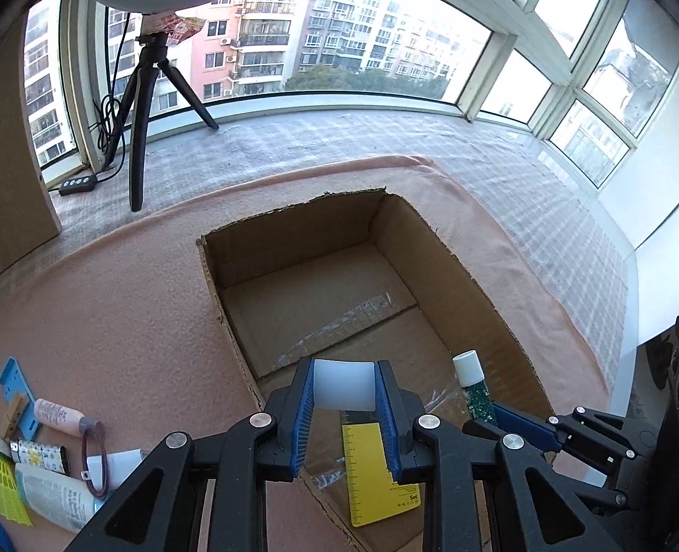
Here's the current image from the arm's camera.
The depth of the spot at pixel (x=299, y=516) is 0.135 meters.
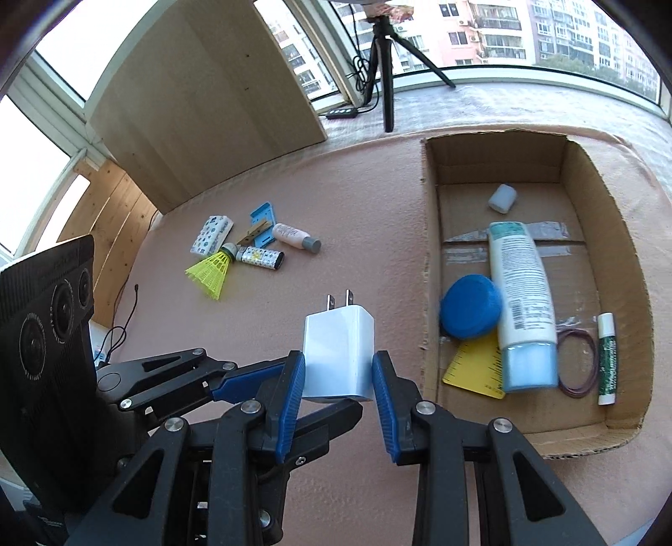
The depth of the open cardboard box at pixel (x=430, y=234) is 0.173 meters.
